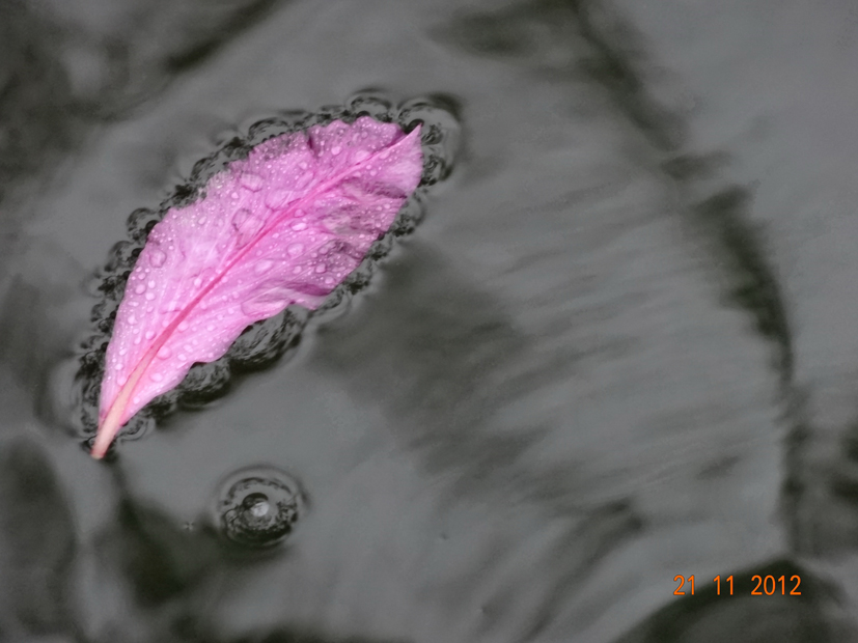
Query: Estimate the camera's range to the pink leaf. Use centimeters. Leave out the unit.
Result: 15.8
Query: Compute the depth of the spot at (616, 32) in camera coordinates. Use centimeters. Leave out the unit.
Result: 17.0
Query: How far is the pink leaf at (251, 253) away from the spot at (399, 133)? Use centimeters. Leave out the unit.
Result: 2.6
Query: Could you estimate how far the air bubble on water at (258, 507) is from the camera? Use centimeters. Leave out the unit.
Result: 15.8
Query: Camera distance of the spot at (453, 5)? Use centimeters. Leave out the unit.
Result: 16.9
